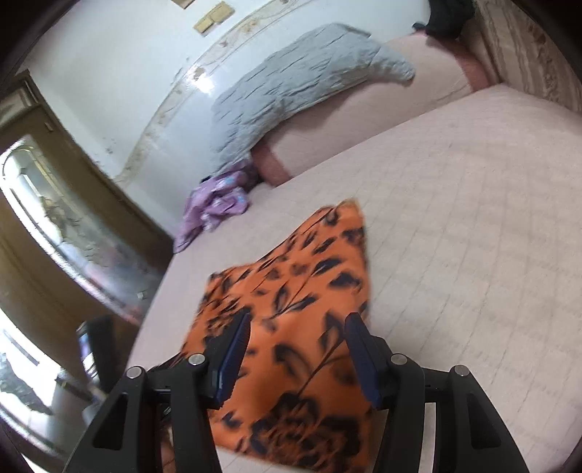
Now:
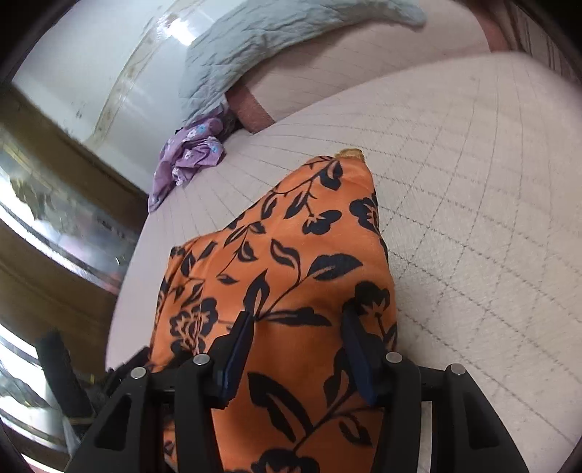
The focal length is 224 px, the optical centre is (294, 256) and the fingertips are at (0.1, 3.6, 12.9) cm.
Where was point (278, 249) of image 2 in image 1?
[294, 270]
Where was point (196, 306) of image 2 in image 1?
[231, 314]
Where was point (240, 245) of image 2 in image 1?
[269, 270]
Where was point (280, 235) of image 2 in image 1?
[296, 261]
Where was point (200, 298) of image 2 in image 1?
[235, 309]
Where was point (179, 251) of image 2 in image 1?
[218, 275]
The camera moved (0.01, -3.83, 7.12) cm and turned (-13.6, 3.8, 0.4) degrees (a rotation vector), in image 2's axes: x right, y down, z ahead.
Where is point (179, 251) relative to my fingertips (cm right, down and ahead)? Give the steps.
Same point in image 1: (218, 275)
Lens distortion: too large to triangulate
Depth ~ 23.2 cm
Right of the camera ~ -13.2 cm
Down from the camera ~ -0.6 cm
From the fingertips = (right, down, depth) - fingertips = (-13.2, -0.6, 23.2) - (0.1, 3.6, 12.9) = (-13.3, -4.2, 10.3) cm
Between the fingers? no
